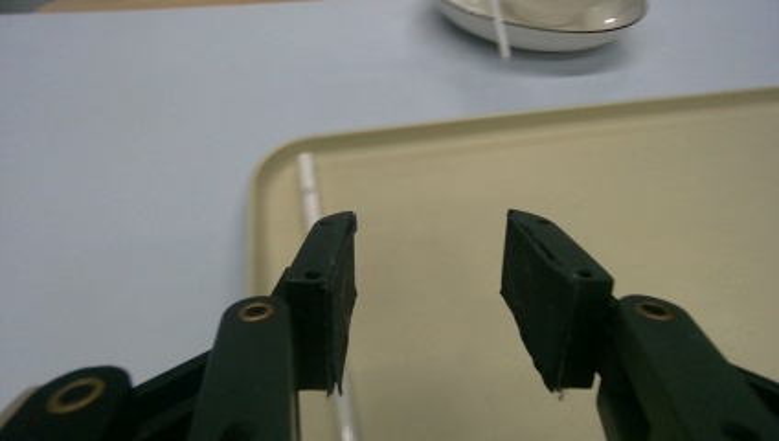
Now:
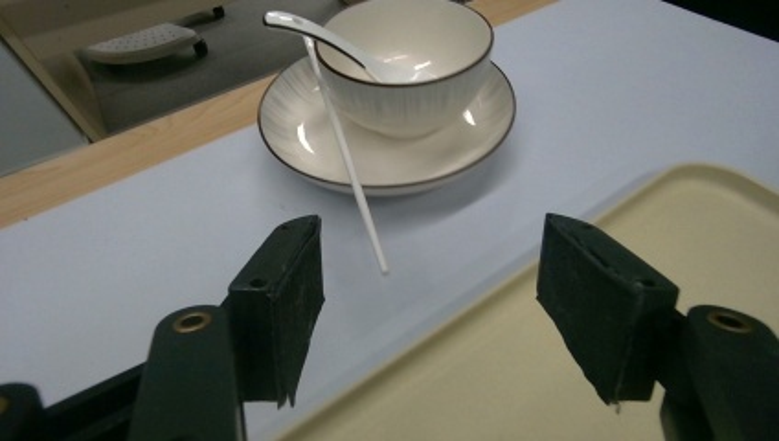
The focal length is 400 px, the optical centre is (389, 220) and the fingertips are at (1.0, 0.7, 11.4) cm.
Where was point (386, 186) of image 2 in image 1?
[522, 26]
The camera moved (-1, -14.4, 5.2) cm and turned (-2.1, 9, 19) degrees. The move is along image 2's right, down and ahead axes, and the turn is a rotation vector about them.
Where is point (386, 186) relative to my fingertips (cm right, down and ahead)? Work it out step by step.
Match in image 1: (522, 26)
Lens distortion: small
Corrected for the turn = (522, 26) rotated by (2.1, -9, -19) degrees = (387, -9)
Shift in y = -9 - 186 = -195 px
Pixels from centre = -9 - 220 = -229 px
Depth = (focal length * move down - pixels from centre * move ahead) / shift = (400 * (-14.4) - (-229) * 5.2) / (-195) = (-5760 - (-1190.8)) / (-195) = -4569.2 / (-195) = 23.4 cm
Right of the camera = (x - centre x) * depth / focal length = (386 - 389) * 23.4 / 400 = -0.2 cm
Down from the camera = (y - centre y) * depth / focal length = (186 - 220) * 23.4 / 400 = -2.0 cm
From the fingertips = (right, down, depth) - fingertips = (-0.2, -2.0, 23.4) - (1.0, 0.7, 11.4) = (-1.2, -2.7, 12.0) cm
If I closed now, would that point be between the fingertips? no
